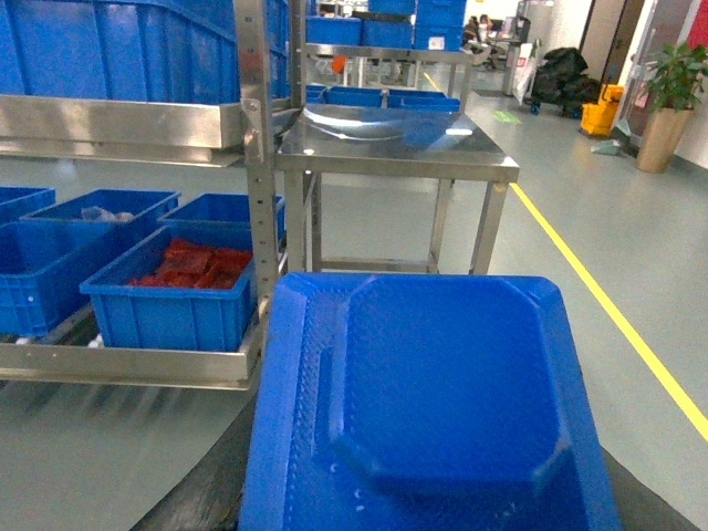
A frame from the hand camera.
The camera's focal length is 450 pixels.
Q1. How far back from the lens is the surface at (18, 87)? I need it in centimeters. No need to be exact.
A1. about 73 centimeters

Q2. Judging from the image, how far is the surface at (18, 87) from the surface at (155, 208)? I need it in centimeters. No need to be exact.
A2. about 90 centimeters

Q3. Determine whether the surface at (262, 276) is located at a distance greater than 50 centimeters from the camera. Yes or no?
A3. yes

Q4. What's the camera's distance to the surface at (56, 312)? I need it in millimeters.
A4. about 1105 millimeters

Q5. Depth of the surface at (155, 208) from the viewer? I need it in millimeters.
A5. about 1606 millimeters

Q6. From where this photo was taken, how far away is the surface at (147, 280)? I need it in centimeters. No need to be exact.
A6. about 116 centimeters

